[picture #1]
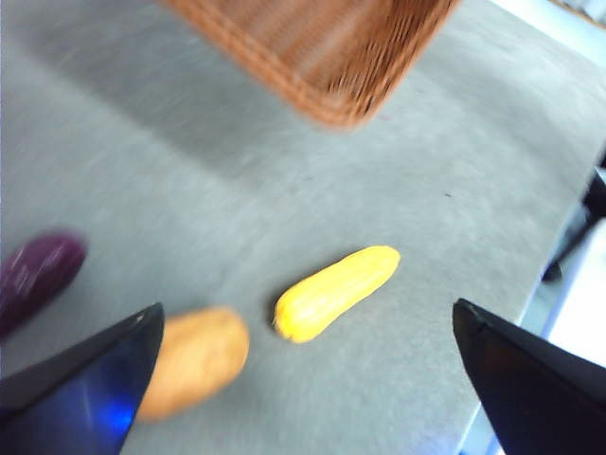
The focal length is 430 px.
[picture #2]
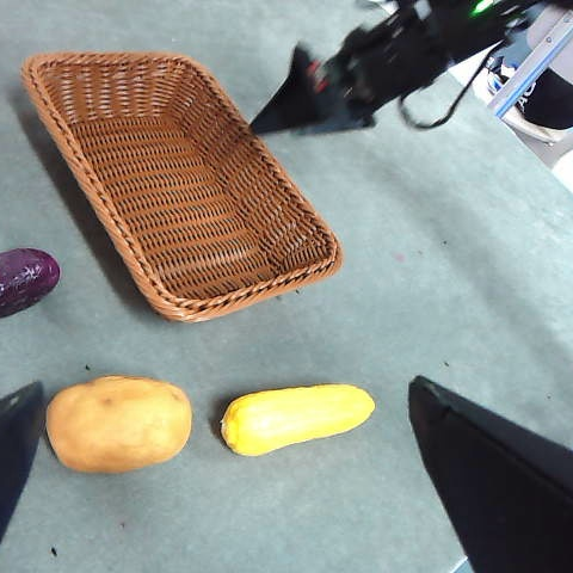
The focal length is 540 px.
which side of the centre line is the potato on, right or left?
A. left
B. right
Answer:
A
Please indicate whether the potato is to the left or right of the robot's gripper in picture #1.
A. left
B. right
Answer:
A
